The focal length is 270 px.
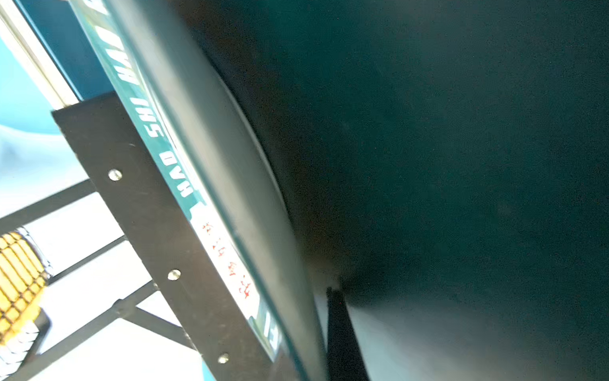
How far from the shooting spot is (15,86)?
0.384 m

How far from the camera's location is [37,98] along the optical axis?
40.7 centimetres

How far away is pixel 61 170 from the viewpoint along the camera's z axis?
49.1cm

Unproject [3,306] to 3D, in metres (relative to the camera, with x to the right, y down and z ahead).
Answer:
(-0.387, 0.136, 0.375)

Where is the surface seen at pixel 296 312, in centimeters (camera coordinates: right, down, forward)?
(-0.2, 2.8, 7.0)

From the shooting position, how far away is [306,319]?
0.238ft

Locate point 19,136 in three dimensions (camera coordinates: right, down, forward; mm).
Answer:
(-449, -82, 426)

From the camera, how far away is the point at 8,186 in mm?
456

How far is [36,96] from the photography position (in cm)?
40.5

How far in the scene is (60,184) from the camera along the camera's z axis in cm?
50.3

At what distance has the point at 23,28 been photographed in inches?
12.61

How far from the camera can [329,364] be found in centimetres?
7.2
